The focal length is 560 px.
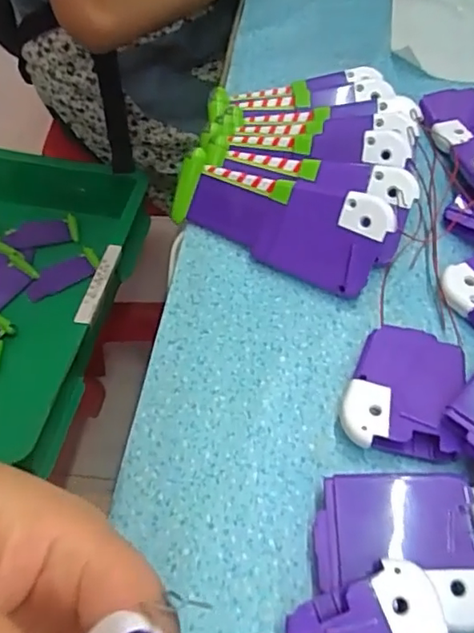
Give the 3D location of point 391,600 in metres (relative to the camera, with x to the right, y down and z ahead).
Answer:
(0.052, 0.095, 0.196)

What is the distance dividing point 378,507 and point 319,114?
22.3 centimetres

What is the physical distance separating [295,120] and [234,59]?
12.4cm

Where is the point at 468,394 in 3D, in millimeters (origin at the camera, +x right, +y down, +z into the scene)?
(97, 32, 233)

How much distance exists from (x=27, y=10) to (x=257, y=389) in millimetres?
564

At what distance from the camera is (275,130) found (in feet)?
1.074

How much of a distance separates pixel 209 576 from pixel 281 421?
6.8cm

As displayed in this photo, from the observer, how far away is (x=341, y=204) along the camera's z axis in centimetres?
27.8

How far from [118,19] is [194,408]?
0.316 metres

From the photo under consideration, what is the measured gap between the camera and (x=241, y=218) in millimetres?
302

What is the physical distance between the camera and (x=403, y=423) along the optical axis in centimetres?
23.9

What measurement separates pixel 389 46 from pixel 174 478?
374 millimetres

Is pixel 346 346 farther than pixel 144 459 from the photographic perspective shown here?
Yes

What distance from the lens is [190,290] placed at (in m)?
0.299

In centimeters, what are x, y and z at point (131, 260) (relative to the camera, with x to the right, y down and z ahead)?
(-12.0, -6.5, 64.6)

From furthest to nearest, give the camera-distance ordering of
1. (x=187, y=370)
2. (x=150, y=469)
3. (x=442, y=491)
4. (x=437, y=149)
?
(x=437, y=149) > (x=187, y=370) > (x=150, y=469) > (x=442, y=491)

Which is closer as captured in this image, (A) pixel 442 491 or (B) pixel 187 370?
(A) pixel 442 491

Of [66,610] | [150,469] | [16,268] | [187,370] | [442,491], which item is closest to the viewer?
[66,610]

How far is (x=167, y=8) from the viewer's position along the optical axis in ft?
1.379

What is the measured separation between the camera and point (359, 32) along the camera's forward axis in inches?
17.04

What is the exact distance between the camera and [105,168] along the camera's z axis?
2.209 ft

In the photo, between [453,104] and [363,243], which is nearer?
[363,243]

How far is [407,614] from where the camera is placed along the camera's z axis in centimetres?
19.5
